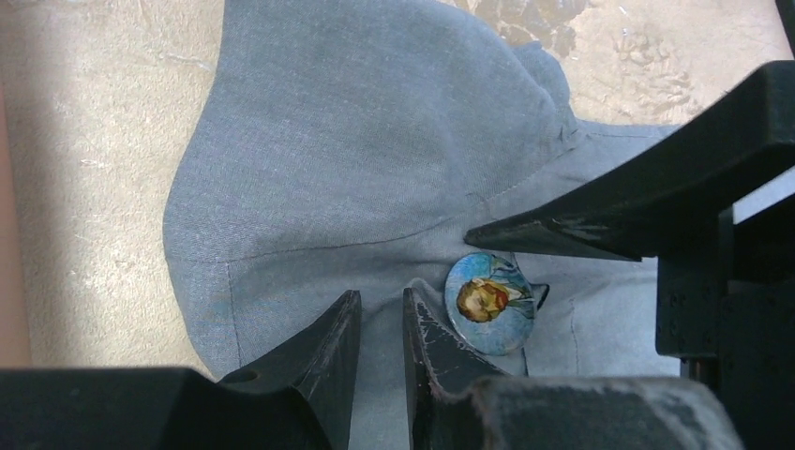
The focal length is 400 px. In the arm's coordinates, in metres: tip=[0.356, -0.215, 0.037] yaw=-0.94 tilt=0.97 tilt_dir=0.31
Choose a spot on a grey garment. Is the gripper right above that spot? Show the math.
Grey garment: pixel (390, 131)
Going straight down, the gripper lands at: (368, 293)
Error right in the picture ≈ 0.005 m
Error up in the picture ≈ 0.063 m
Picture right, in the arm's axes = (cos(yaw), sin(yaw)) = (cos(-0.94), sin(-0.94)) = (0.590, -0.808)
Picture up, in the arm's axes = (-sin(yaw), cos(yaw)) = (0.808, 0.590)
Move = error right × picture right + error up × picture up = 0.005 × (0.590, -0.808) + 0.063 × (0.808, 0.590) = (0.054, 0.033) m
Goal = tip + move = (0.356, -0.215) + (0.054, 0.033) = (0.410, -0.182) m
Distance to move = √(0.054² + 0.033²) = 0.063 m
Lined up (within 0.02 m)? 0.063 ≥ 0.02, so no
